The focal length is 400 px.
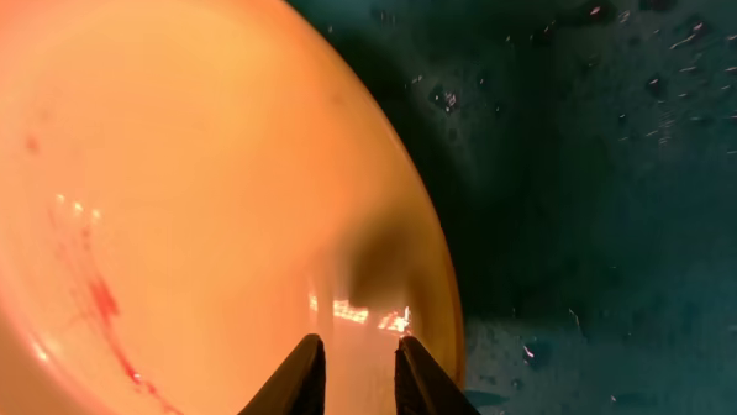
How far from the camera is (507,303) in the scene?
0.340ft

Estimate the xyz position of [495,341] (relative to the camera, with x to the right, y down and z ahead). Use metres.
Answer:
(0.034, 0.036, 0.108)

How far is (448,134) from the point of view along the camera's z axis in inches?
3.73

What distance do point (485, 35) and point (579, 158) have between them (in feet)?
0.11

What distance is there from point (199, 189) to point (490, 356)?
0.304ft

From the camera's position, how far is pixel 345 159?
0.10m

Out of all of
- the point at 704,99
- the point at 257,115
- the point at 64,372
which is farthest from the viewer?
the point at 64,372

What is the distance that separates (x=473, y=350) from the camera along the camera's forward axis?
11.1cm

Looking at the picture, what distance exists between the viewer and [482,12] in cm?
8.5

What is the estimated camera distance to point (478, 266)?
0.10m

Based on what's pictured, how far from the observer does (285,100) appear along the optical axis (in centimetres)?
9.7

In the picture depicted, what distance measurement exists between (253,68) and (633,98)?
84mm

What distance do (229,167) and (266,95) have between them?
0.02 metres

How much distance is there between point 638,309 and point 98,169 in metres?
0.15

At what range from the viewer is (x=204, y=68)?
0.329ft

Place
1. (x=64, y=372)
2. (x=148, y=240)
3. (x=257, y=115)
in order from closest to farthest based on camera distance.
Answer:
(x=257, y=115) → (x=148, y=240) → (x=64, y=372)

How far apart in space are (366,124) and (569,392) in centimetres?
8.8

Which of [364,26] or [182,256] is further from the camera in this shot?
[182,256]

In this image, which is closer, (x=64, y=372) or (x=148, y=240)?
(x=148, y=240)

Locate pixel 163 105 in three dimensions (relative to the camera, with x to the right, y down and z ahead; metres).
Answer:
(-0.056, -0.028, 0.107)

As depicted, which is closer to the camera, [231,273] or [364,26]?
[364,26]

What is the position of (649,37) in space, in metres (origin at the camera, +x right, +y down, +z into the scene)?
(0.055, -0.033, 0.079)

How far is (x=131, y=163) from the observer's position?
116mm
